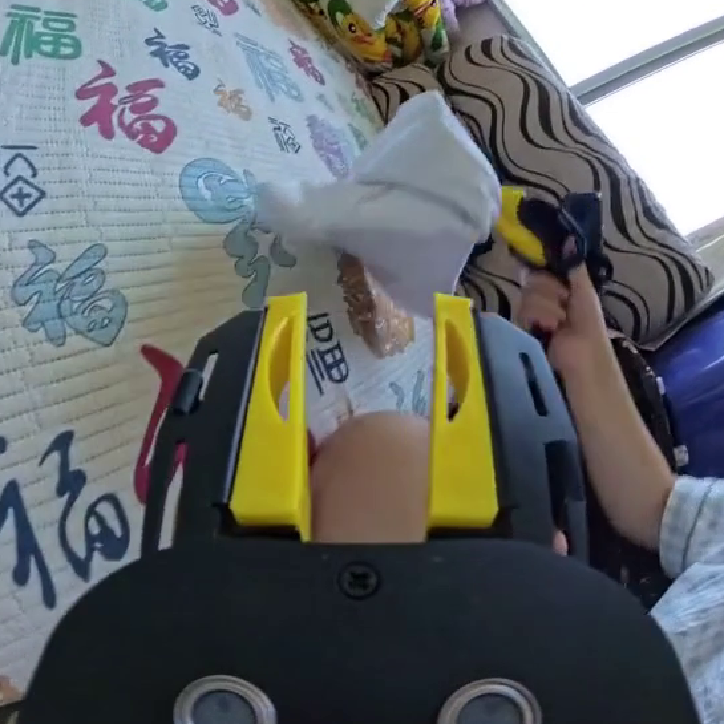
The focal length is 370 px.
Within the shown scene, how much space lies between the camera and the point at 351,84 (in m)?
1.07

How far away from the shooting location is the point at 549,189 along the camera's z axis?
108.3 centimetres

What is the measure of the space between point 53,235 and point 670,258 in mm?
1478

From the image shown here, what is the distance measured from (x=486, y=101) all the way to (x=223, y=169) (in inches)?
44.67

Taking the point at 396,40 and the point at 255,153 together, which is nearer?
the point at 255,153

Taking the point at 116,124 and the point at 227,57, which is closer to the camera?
the point at 116,124

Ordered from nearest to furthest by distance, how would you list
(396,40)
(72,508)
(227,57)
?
1. (72,508)
2. (227,57)
3. (396,40)

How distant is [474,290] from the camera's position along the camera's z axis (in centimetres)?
122.7

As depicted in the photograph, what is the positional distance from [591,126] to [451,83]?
0.57 metres

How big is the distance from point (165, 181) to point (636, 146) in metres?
1.98

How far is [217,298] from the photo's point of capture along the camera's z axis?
0.42 metres

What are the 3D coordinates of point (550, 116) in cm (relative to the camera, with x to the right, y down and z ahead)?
(68.2, -84.3, 102.7)

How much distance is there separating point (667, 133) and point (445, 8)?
4.026 ft

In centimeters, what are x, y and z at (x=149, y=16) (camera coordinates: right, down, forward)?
(-37.5, -55.7, 38.5)

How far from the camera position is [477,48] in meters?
1.09

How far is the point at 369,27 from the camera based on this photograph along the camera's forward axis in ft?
3.18

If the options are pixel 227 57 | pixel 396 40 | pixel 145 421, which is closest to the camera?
pixel 145 421

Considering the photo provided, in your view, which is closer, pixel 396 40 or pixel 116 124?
pixel 116 124

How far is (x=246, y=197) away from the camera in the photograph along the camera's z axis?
50.2 centimetres

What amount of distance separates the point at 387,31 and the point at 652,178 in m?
1.41

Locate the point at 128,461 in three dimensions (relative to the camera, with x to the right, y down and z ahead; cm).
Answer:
(-20.6, 9.7, 29.5)

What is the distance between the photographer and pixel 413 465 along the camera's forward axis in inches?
16.95

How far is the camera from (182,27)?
44.6 centimetres
